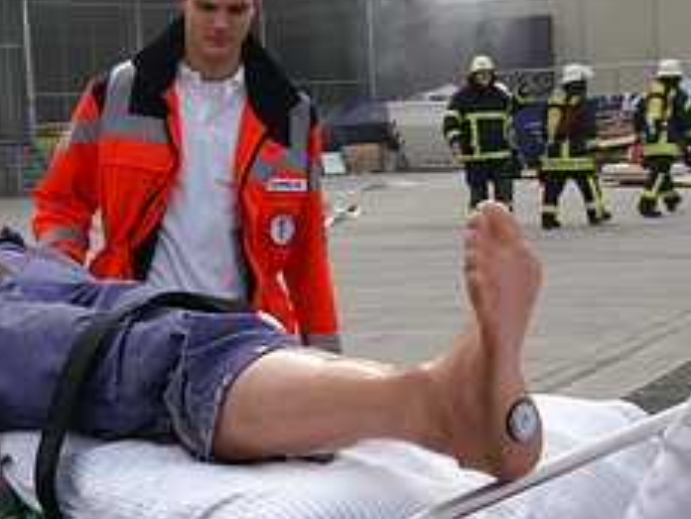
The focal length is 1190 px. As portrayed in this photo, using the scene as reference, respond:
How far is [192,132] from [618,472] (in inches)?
60.8

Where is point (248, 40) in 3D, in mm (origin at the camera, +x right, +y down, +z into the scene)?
(-255, -576, 3109)

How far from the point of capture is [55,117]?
22920mm

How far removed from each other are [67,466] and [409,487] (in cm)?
58

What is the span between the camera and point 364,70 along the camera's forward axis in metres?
28.1

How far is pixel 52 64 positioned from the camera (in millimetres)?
23480

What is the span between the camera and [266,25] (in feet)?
95.7

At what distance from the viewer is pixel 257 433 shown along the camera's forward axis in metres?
1.87

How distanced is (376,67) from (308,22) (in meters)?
2.52

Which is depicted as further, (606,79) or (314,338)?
(606,79)

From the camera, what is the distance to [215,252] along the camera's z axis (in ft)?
9.95

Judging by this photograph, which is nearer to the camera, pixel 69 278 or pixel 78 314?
pixel 78 314

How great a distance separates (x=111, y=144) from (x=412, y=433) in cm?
151

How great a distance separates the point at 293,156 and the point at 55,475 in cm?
139

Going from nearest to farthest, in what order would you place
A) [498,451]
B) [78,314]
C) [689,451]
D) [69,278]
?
[689,451] < [498,451] < [78,314] < [69,278]

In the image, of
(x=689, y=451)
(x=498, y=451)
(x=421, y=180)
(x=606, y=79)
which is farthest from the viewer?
(x=606, y=79)

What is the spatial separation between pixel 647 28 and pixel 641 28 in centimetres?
13

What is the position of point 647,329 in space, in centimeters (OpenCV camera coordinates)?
(178, 41, 741)

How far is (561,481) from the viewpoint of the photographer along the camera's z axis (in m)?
1.78

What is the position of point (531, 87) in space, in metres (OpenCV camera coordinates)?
(3.65, -3.41, 24.12)

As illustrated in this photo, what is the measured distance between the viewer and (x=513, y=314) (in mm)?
1595

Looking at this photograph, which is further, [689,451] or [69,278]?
[69,278]

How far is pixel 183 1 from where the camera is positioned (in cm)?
297
